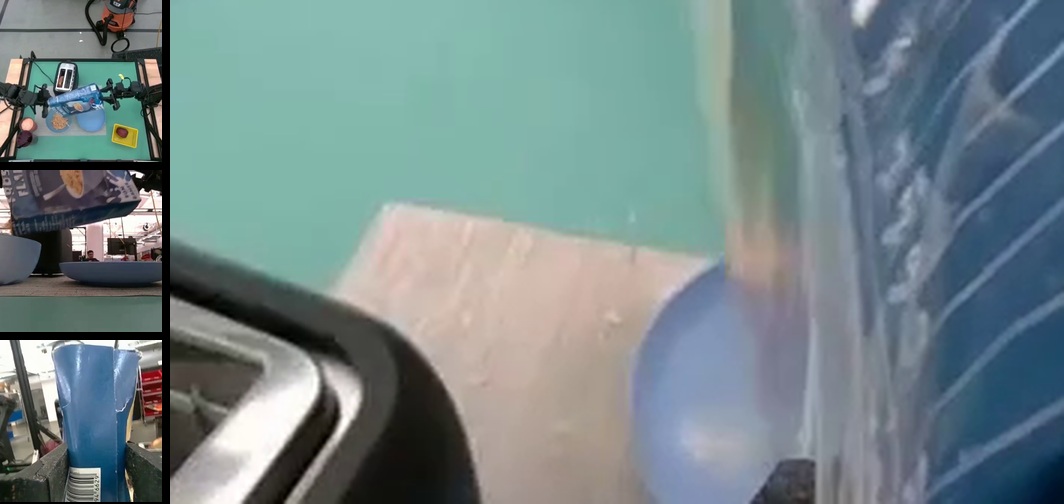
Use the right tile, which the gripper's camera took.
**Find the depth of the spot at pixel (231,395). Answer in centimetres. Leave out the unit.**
20.2

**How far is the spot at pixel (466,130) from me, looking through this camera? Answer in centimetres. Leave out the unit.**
54.0

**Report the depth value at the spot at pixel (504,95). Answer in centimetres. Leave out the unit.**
56.3

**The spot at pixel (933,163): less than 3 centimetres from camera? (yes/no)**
No.

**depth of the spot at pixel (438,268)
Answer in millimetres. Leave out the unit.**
465

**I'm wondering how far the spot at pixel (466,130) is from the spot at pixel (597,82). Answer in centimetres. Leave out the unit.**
8.3

